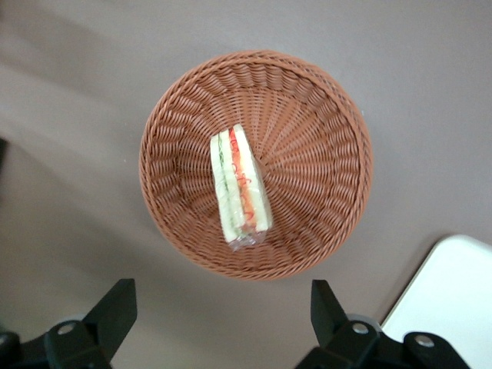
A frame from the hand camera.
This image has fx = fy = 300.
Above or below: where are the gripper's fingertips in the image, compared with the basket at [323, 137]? Below
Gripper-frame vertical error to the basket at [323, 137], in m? 0.079 up
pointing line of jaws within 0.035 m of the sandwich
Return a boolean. True
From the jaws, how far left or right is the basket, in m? 0.114 right
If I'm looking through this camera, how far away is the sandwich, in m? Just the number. 0.334
